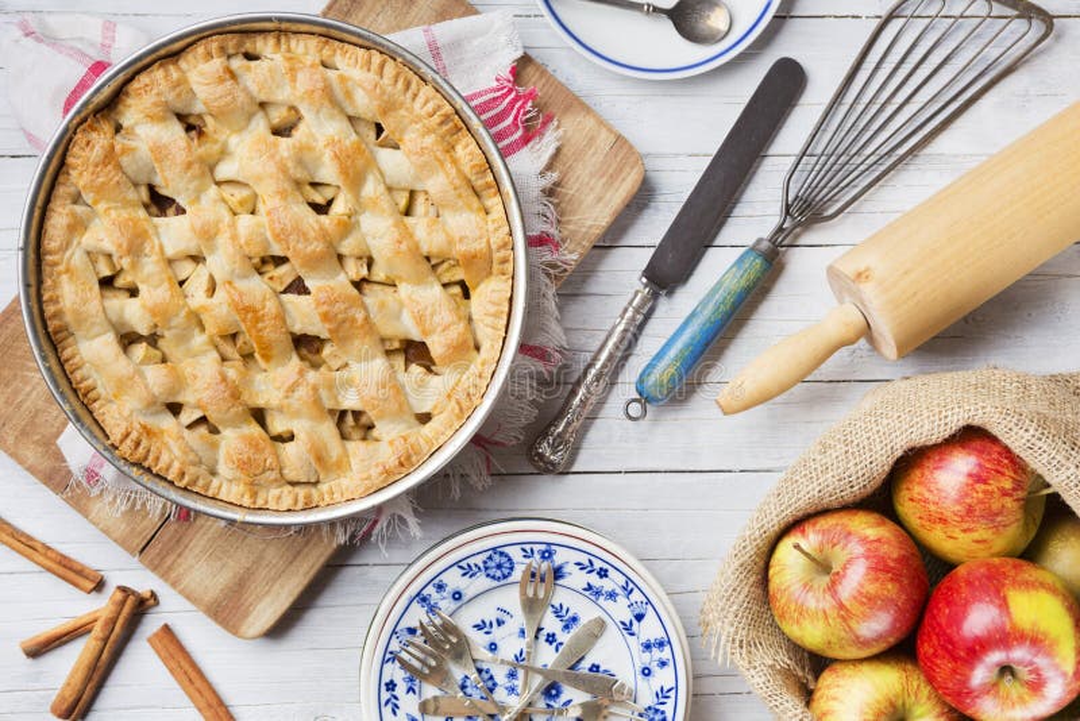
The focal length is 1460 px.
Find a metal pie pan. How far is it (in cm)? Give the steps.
Position in the image: (47, 346)
Opposite edges: (84, 99), (444, 463)
Apparent size = sqrt((444 - 84)^2 + (463 - 99)^2) = 512 px
True size: about 25.6 cm
Distance from the camera = focal length * true size / apparent size = 1460 * 25.6 / 512 = 73.0 cm
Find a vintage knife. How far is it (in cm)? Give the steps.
Position in the image: (675, 253)
Opposite edges: (537, 467), (797, 62)
Apparent size = sqrt((797 - 537)^2 + (467 - 62)^2) = 481 px
True size: about 26.3 cm
Distance from the camera = focal length * true size / apparent size = 1460 * 26.3 / 481 = 79.8 cm
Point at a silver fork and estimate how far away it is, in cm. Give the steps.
Position in the image: (554, 675)
Opposite edges: (429, 624), (632, 697)
Apparent size = sqrt((632 - 429)^2 + (697 - 624)^2) = 216 px
True size: about 11.3 cm
Distance from the camera = focal length * true size / apparent size = 1460 * 11.3 / 216 = 76.4 cm
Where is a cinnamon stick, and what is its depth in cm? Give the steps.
Position in the image: (74, 628)
Opposite edges: (23, 650), (157, 594)
Apparent size = sqrt((157 - 23)^2 + (650 - 594)^2) = 145 px
True size: about 7.9 cm
Distance from the camera = focal length * true size / apparent size = 1460 * 7.9 / 145 = 79.5 cm
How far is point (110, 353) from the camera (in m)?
0.72
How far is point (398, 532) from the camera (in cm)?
79.8
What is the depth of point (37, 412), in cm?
77.8
